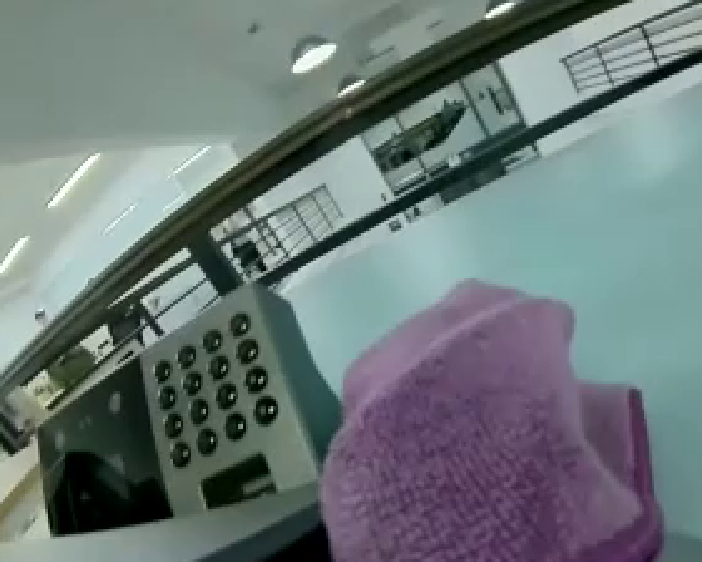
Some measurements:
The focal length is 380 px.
Q: Camera distance of the point at 241,194?
A: Around 0.75 metres.
Q: I wonder if the point at 457,61 is further away from the camera than the point at 101,23. True or false?
A: false
Q: What depth would a depth sensor at the camera report for the point at 520,101?
A: The point at 520,101 sits about 6.29 metres away.
Q: Find the distance between the point at 171,33 and the camera.
A: Somewhere near 3.20 metres.
Q: Please compute the straight-line distance between the point at 241,194 and the point at 520,101.
A: Roughly 7.22 metres.
Q: Does the point at 63,344 or the point at 334,1 sit farther from the camera?
A: The point at 334,1, by depth.
Q: How far do you reckon the point at 101,23 is from the point at 63,344?
A: It comes to 2.71 metres.
